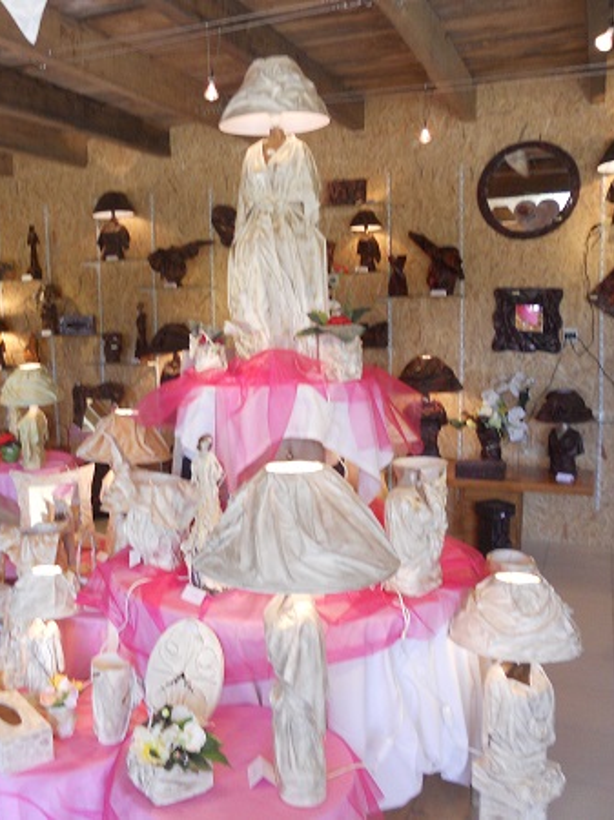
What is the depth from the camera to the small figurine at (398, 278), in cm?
520.9
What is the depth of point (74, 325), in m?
6.206
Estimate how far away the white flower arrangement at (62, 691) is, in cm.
225.0
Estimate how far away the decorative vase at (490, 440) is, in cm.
501.0
